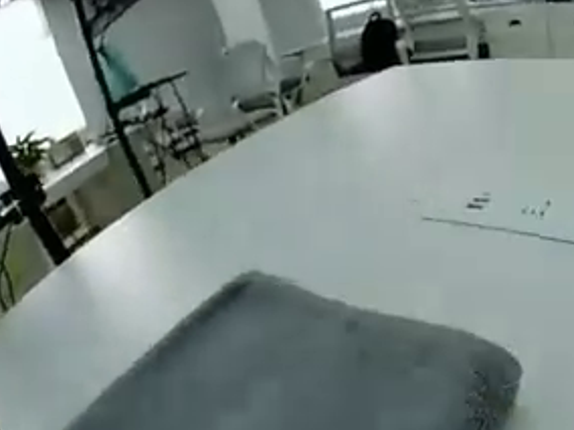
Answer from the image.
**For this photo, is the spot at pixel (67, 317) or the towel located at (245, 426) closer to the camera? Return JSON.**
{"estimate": "towel located at (245, 426)"}

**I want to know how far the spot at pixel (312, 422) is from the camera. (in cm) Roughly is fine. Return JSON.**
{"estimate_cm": 15}

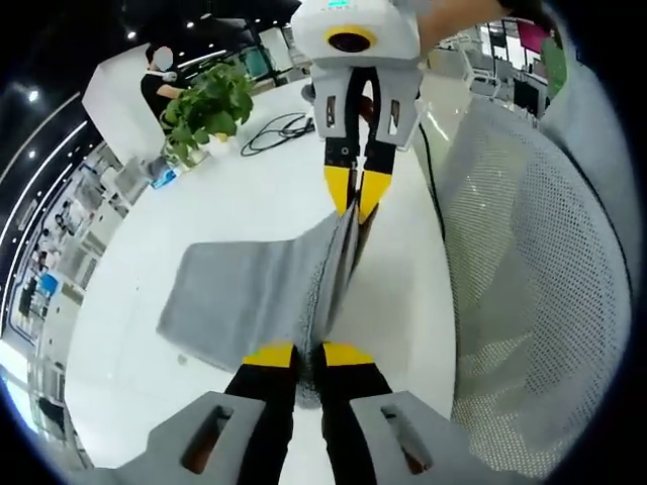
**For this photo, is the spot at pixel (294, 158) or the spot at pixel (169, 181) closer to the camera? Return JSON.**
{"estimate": "spot at pixel (294, 158)"}

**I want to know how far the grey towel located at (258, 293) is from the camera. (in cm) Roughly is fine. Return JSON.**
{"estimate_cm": 27}

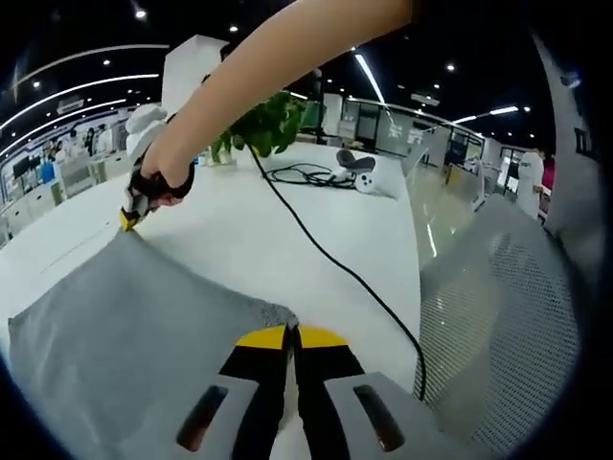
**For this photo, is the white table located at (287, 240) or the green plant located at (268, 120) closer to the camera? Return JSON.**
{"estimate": "white table"}

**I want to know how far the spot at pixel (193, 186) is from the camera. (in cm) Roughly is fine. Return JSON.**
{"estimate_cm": 52}

